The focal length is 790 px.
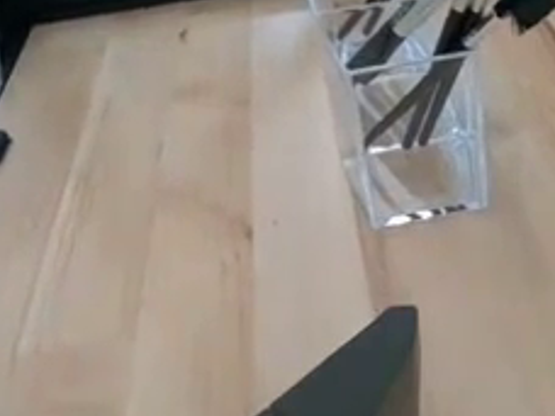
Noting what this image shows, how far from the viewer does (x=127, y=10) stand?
60.6cm

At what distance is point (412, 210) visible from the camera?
357mm

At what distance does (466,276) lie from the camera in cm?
32.0

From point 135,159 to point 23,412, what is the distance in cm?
16.1

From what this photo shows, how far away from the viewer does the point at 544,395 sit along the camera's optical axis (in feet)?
0.87

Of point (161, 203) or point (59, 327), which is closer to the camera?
point (59, 327)

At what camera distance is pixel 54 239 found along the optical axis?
0.40 meters

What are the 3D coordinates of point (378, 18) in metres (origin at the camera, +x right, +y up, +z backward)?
(0.054, 0.099, -0.412)

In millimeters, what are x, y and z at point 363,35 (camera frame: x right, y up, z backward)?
(47, 91, -418)

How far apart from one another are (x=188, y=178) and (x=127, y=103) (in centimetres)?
9.7

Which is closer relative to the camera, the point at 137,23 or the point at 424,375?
the point at 424,375

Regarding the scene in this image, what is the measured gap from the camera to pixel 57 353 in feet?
1.11

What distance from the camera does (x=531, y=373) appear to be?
10.78 inches

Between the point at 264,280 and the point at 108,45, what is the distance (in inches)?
11.05

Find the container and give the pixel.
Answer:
(405, 83)

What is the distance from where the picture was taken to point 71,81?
530 mm

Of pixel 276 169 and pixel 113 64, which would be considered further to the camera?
pixel 113 64

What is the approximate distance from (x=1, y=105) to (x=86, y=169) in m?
0.11
